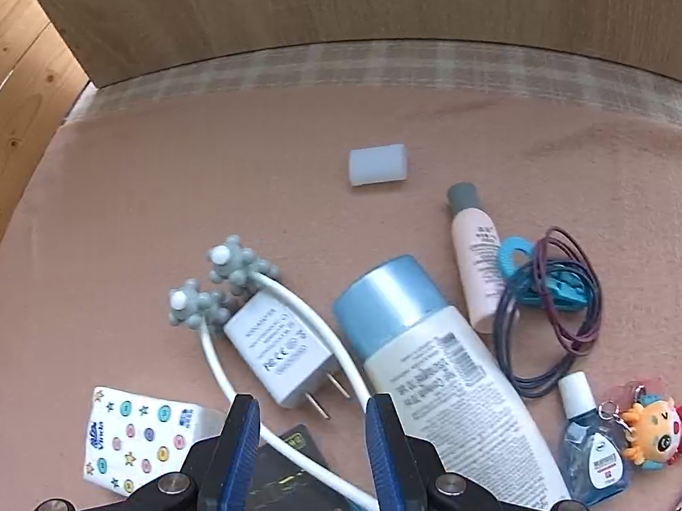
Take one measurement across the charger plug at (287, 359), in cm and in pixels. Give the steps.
Actual size ≈ 2.9 cm
Edge pixels: (261, 382), (316, 335)
Size in pixels = sqrt((316 - 261)^2 + (382 - 335)^2) = 72 px
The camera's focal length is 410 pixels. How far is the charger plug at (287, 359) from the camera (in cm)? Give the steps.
Distance = focal length * actual size / size in pixels = 410 * 2.9 / 72 = 16.5 cm
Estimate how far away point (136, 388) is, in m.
0.21
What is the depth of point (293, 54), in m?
0.26
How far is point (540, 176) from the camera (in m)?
0.17
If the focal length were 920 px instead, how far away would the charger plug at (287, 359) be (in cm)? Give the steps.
Distance = focal length * actual size / size in pixels = 920 * 2.9 / 72 = 37.1 cm
